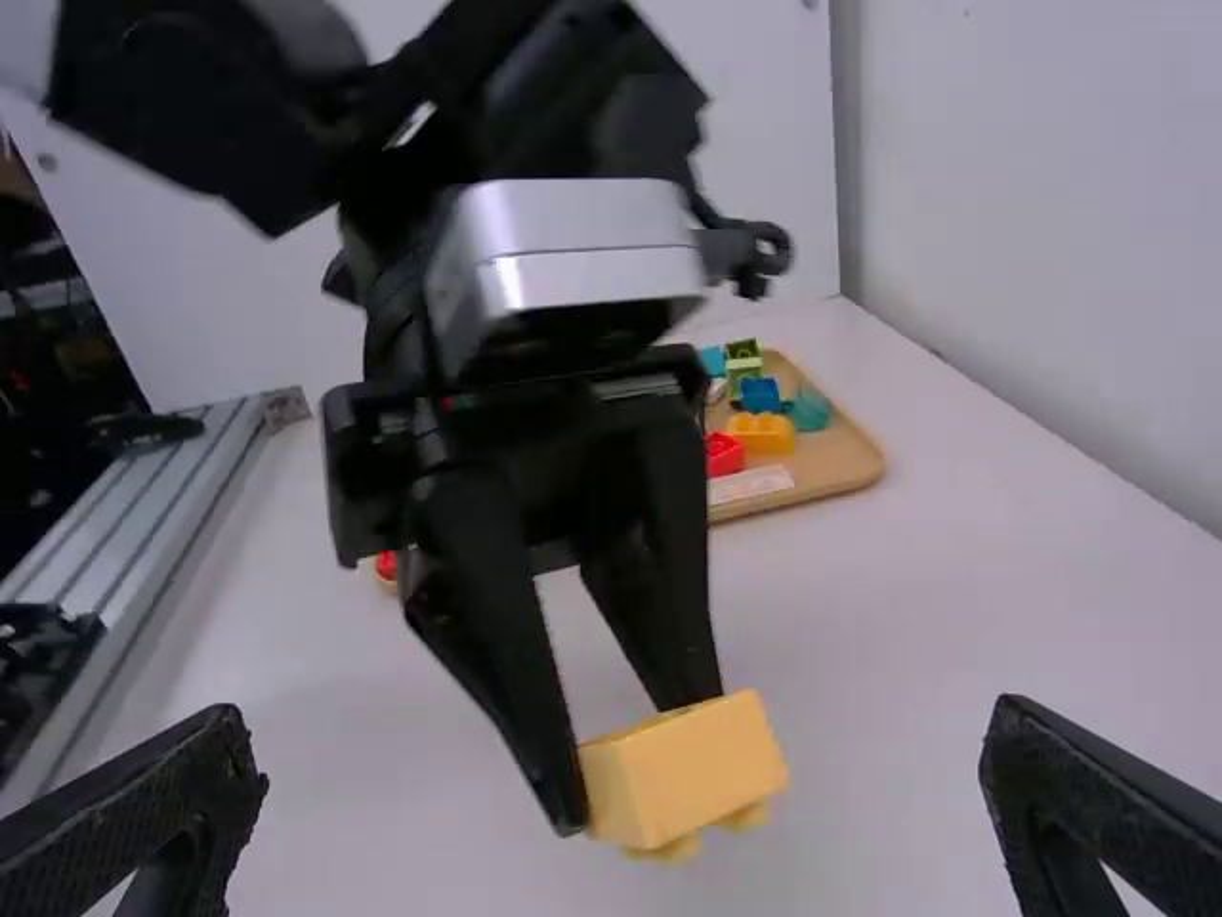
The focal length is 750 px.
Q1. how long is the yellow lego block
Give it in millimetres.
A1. About 41 millimetres

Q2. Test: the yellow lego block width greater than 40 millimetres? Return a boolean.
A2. False

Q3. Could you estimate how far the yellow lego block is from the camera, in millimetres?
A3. About 139 millimetres

